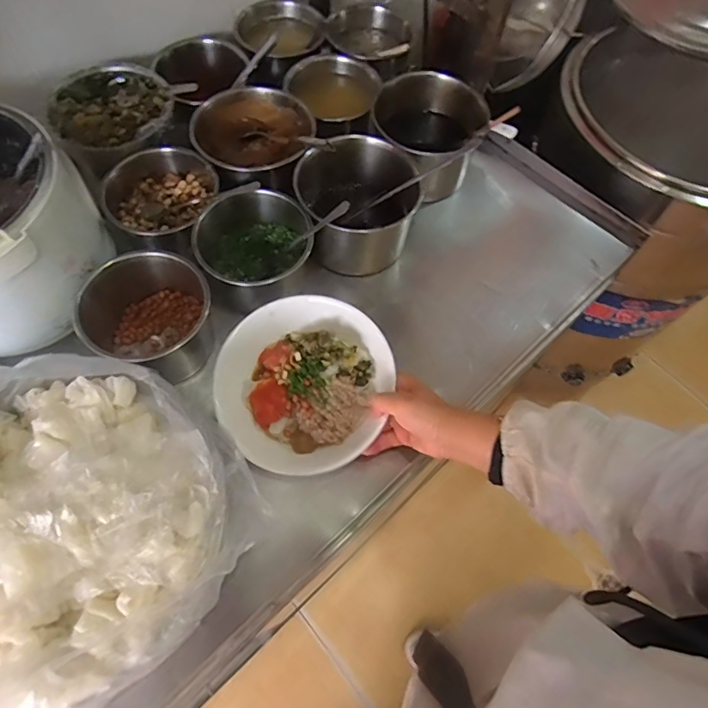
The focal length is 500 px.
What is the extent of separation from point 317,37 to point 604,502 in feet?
2.402

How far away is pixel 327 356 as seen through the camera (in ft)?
1.759

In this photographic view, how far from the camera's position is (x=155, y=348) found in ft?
2.014

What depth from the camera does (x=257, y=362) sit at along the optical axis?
57.6 centimetres

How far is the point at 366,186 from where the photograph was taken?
2.231 feet

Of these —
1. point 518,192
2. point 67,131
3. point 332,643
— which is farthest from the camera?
point 332,643

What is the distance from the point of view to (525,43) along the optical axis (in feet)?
2.881

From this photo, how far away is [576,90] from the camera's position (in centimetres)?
77.9

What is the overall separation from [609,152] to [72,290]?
29.57 inches

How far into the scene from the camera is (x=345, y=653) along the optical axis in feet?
3.672

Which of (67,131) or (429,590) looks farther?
(429,590)

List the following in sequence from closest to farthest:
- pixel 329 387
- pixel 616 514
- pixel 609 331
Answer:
pixel 616 514
pixel 329 387
pixel 609 331

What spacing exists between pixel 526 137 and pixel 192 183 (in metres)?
0.610

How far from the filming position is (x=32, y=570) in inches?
15.68

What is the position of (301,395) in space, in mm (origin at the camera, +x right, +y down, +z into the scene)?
(-56, 44, 526)

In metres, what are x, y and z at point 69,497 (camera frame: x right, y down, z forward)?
(-0.246, 0.124, 0.428)

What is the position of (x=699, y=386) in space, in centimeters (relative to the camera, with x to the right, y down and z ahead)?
(133.6, 12.4, 191.3)

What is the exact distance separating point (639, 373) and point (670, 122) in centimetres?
72.2

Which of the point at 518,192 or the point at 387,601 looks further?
the point at 387,601

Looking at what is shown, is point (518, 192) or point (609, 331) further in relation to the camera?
point (609, 331)

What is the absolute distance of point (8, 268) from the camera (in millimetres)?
462

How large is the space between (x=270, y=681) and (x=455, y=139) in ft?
3.825

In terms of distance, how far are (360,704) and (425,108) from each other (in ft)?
3.952
